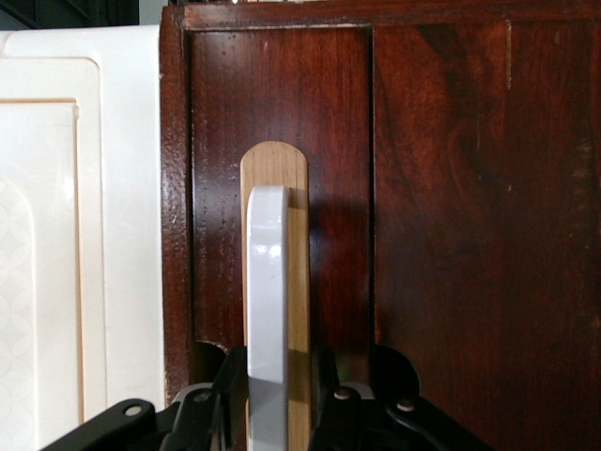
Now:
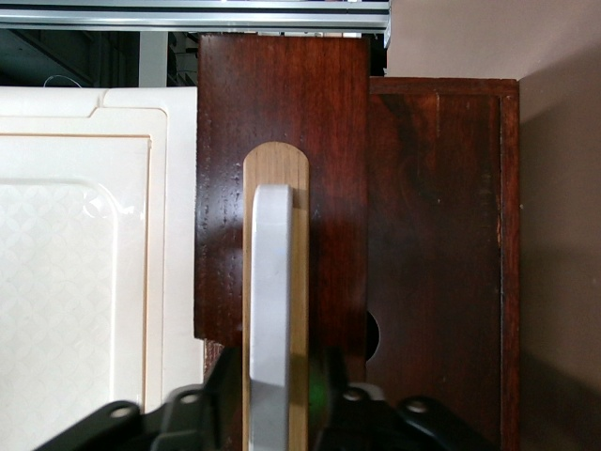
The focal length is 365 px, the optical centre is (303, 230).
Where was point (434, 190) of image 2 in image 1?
[502, 171]
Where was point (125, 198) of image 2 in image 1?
[44, 193]
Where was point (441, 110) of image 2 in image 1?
[515, 47]
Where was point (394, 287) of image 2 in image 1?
[442, 318]
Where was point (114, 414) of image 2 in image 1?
on the gripper
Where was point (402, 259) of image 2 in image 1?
[454, 277]
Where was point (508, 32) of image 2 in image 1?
out of view
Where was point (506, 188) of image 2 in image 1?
out of view
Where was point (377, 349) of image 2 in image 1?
hidden
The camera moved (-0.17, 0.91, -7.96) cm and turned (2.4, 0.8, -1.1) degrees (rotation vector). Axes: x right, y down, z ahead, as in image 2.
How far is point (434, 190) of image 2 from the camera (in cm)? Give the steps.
In image 1: (502, 171)
Lens distortion: small
With the camera's turn undone = (502, 171) rotated by (-2.4, -0.8, 1.1) degrees = (495, 191)
Parallax in x = 495 - 434 = 61 px
Pixels from centre = 495 - 303 = 192 px
Depth = (focal length * move right - pixels from centre * move ahead) / parallax = (365 * (-0.17) - 192 * (-7.96)) / 61 = (-62.05 - (-1528.32)) / 61 = 1466.27 / 61 = 24.0 cm
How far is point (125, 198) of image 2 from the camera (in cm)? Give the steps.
In image 1: (44, 193)
Lens distortion: small
With the camera's turn undone = (44, 193) rotated by (-2.4, -0.8, 1.1) degrees = (38, 203)
Parallax in x = 38 - 125 = -87 px
Pixels from centre = 38 - 303 = -265 px
Depth = (focal length * move right - pixels from centre * move ahead) / parallax = (365 * (-0.17) - (-265) * (-7.96)) / (-87) = (-62.05 - 2109.4) / (-87) = -2171.45 / (-87) = 25.0 cm
